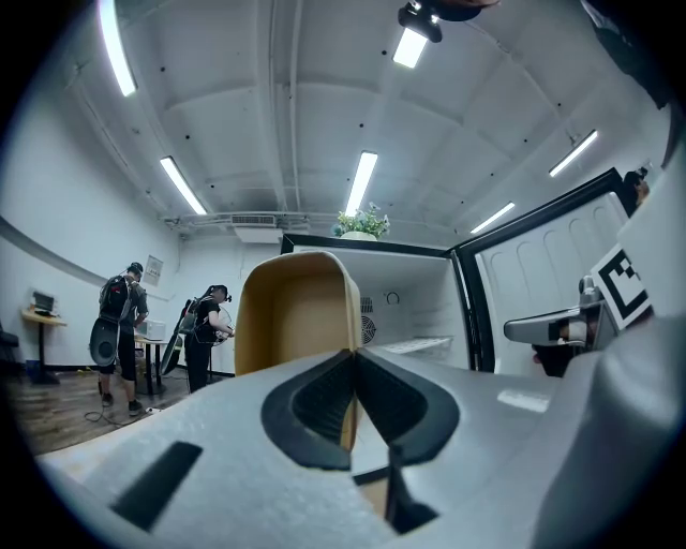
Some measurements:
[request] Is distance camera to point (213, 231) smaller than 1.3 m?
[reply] no
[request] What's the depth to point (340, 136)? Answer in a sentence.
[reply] That's 1.99 m.
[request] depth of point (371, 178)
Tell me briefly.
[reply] Depth: 2.78 m.
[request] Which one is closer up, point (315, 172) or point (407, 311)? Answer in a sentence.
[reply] The closer one is point (407, 311).
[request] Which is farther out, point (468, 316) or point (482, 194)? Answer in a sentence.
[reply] Point (482, 194) is farther.
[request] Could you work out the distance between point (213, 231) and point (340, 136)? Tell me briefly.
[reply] Roughly 3.59 m in a straight line.
